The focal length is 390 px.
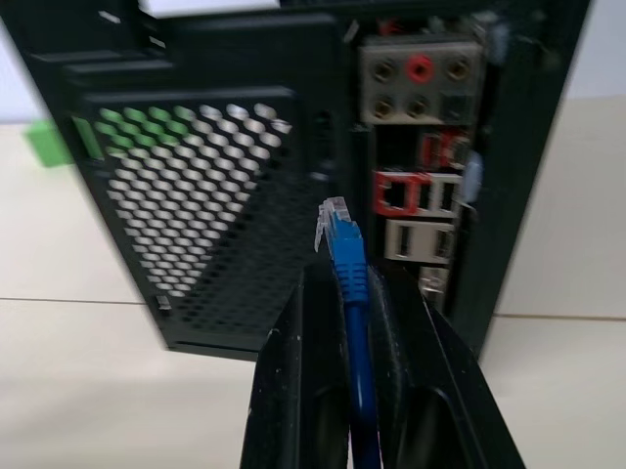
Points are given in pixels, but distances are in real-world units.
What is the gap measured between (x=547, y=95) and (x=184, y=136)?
13.1cm

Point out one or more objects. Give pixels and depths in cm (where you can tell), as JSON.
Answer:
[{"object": "silver connector strip", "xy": [443, 180], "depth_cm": 15.0}, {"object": "blue ethernet cable", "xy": [352, 283]}, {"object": "red-rimmed port", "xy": [395, 192], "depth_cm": 15.7}]

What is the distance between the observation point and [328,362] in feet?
0.197

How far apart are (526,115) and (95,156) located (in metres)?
0.170

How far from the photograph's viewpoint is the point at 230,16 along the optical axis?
124 mm

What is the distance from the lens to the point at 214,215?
177 millimetres

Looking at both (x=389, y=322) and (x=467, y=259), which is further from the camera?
(x=467, y=259)

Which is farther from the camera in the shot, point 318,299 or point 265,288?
point 265,288

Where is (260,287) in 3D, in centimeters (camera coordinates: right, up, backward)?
(-2.5, -2.8, -20.3)

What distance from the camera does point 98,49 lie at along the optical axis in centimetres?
13.5

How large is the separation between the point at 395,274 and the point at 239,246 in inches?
4.80

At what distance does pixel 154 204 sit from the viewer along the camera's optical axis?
17.8 centimetres

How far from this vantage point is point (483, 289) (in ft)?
0.589

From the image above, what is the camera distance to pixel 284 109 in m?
0.140

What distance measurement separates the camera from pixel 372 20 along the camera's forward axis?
0.395ft

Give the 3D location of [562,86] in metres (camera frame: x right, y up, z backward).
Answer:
(0.082, 0.048, -0.123)

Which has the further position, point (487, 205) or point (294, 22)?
point (487, 205)

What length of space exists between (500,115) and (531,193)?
1.44 inches
